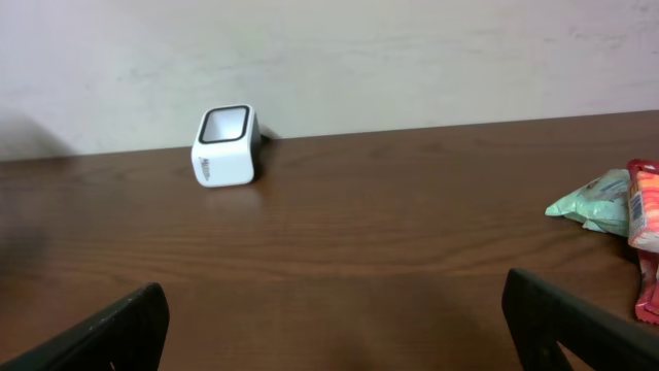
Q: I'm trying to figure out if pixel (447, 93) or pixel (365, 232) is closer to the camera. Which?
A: Pixel (365, 232).
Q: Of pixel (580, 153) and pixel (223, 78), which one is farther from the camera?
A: Pixel (223, 78).
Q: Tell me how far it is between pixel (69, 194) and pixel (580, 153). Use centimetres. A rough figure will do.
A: 79 cm.
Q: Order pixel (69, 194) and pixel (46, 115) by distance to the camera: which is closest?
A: Pixel (69, 194).
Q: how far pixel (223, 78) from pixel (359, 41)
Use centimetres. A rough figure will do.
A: 24 cm.
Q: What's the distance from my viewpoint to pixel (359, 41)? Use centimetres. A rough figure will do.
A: 53 cm.
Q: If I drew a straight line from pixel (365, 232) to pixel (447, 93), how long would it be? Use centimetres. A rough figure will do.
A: 33 cm.
